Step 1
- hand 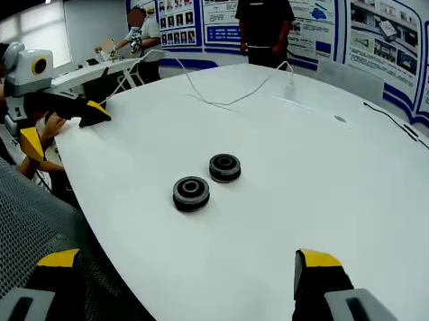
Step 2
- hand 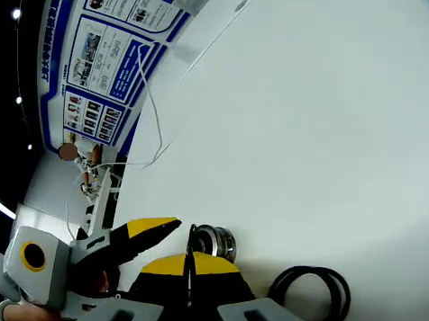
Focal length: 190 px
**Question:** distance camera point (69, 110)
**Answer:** Around 246.8 cm.

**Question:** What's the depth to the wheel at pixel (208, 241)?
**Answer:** Around 13.2 cm.

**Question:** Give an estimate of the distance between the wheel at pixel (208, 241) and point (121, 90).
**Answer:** Around 275.2 cm.

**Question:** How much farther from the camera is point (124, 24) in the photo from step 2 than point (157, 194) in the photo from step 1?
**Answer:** 129.7 cm.

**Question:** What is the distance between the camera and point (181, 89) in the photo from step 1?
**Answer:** Around 61.9 cm.

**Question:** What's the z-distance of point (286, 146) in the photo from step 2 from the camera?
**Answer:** Around 13.1 cm.

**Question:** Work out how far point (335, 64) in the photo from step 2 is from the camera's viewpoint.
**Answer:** Around 10.8 cm.

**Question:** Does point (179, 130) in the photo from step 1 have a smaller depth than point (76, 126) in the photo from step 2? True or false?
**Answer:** True.

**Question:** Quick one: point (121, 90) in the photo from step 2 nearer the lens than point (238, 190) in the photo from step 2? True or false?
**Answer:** False.

